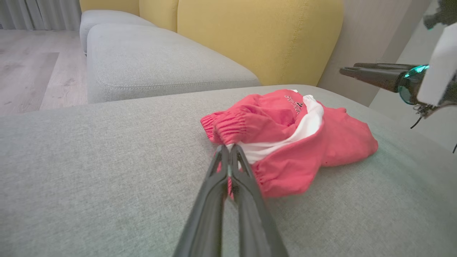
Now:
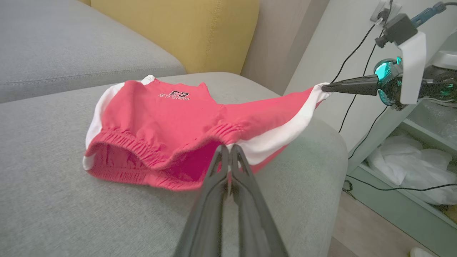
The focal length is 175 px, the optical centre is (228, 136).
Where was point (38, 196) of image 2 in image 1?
[158, 185]
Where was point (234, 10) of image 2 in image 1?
[318, 21]
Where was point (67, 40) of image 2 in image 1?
[165, 56]
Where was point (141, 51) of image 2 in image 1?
[223, 65]
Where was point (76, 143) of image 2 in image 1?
[186, 137]
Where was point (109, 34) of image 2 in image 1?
[196, 52]
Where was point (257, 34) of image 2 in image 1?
[338, 45]
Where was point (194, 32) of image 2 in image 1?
[273, 46]
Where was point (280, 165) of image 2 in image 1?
[410, 191]
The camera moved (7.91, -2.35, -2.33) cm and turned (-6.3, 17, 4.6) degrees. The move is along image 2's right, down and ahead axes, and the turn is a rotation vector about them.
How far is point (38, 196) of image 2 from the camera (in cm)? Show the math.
Same point in image 1: (158, 185)
Lens distortion: too large to triangulate
Estimated depth ≈ 15.6 cm
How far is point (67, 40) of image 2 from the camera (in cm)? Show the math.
Same point in image 1: (165, 56)
Lens distortion: too large to triangulate
Estimated depth ≈ 48.3 cm
